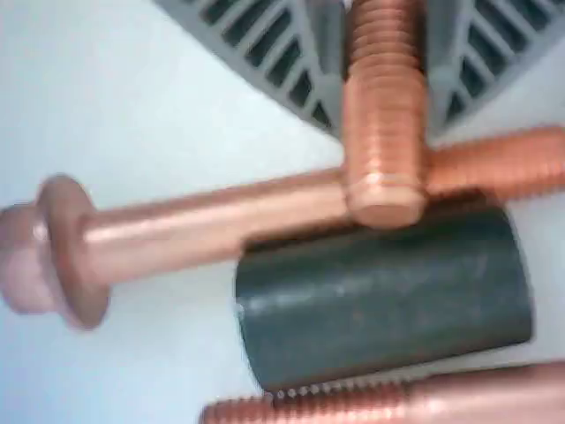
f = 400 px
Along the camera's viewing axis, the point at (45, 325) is 13 cm out.
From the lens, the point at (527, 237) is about 13 cm away.
